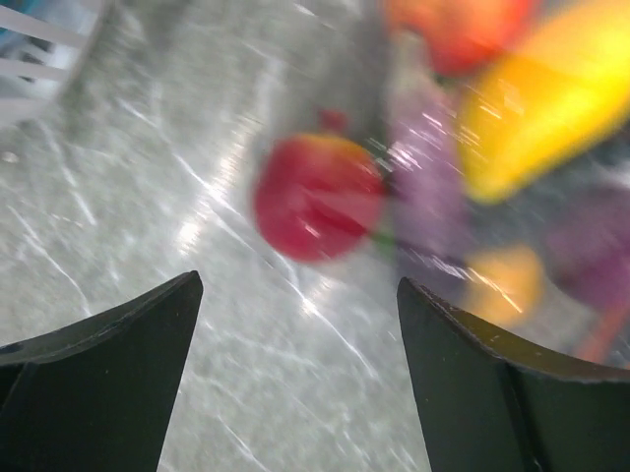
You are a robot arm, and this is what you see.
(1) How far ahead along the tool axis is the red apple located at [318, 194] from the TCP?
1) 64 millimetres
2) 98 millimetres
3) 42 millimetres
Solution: 1
